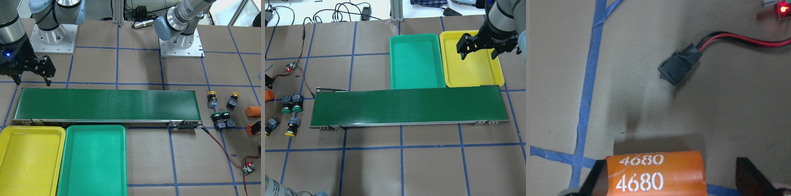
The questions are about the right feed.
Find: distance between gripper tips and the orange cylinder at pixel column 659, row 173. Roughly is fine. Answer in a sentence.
The gap from the gripper tips to the orange cylinder at pixel column 659, row 173 is around 1 cm.
